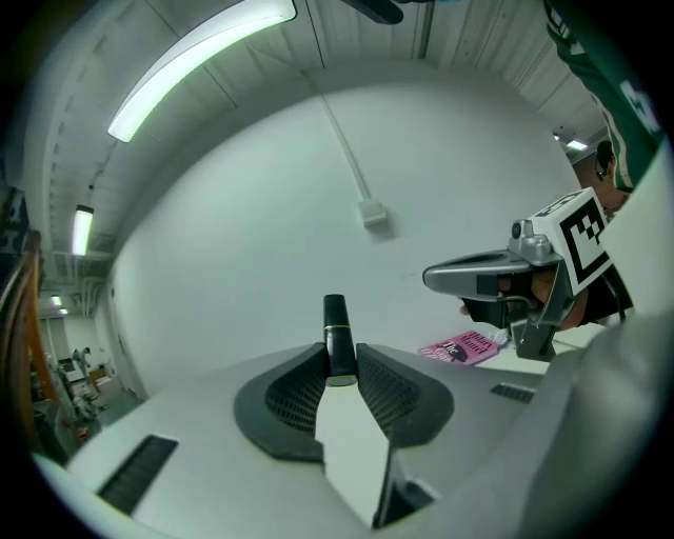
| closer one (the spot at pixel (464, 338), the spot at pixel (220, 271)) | The spot at pixel (464, 338) |
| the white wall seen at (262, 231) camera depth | 64 cm |
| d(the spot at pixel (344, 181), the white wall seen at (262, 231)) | 41 cm |
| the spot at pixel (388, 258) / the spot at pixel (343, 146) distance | 52 cm |
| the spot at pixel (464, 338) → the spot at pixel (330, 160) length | 90 cm |
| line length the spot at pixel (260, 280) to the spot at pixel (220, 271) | 25 cm |
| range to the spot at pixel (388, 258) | 57 cm |
